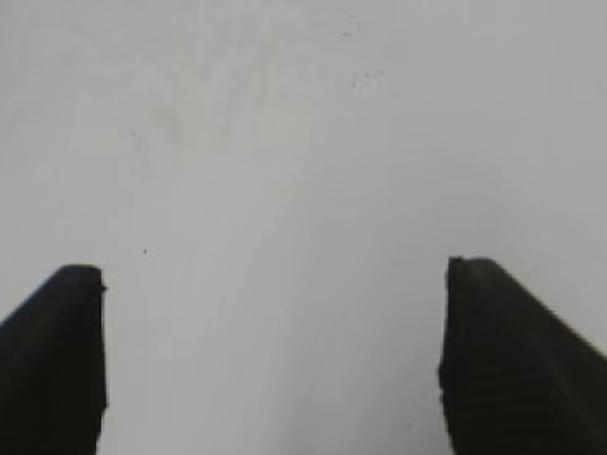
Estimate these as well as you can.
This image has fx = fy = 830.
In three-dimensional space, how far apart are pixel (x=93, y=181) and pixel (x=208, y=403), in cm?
12.7 cm
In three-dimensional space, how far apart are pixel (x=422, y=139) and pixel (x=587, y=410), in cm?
33.4 cm
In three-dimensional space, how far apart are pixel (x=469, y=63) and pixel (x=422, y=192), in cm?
9.0 cm
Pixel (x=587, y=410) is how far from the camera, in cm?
8.3 cm
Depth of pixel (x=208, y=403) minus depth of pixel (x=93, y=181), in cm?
-5.9 cm
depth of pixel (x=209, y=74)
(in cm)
43.6 cm
